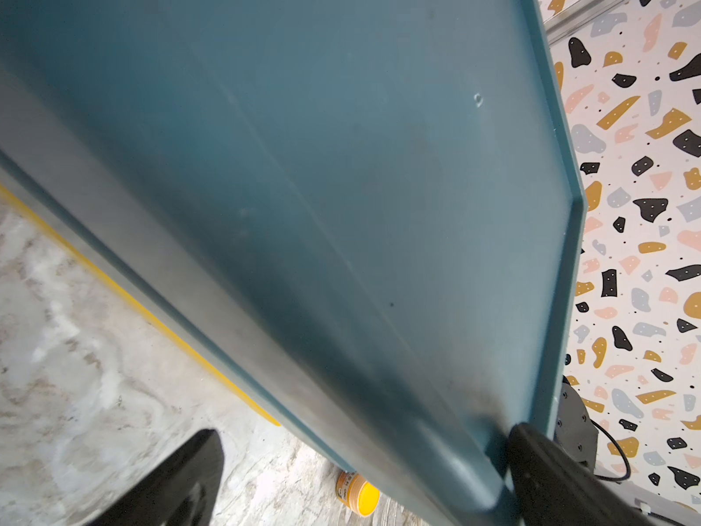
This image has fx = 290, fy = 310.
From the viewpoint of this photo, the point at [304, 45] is 6.2 centimeters away.
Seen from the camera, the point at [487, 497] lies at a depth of 7.2 centimeters.
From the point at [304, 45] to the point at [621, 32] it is 65.2 centimeters.
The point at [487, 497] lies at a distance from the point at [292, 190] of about 8.5 centimeters.
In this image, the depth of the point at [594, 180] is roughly 51.7 centimeters.
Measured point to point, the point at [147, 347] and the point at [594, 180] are 68.9 centimeters apart.
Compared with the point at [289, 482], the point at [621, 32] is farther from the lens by 18.4 centimeters.
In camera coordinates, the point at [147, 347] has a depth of 21.5 centimeters.
